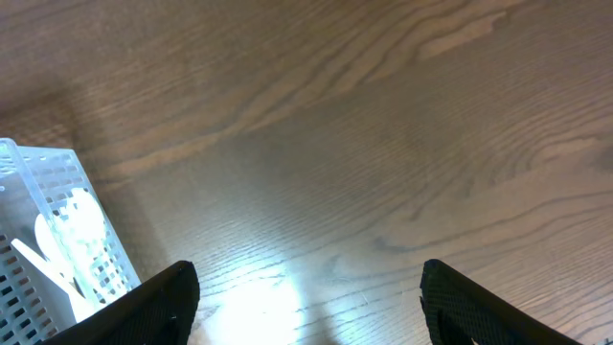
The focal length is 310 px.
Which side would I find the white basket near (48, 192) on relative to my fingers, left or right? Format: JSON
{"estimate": "left"}
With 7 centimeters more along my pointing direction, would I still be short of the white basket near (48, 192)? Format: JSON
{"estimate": true}
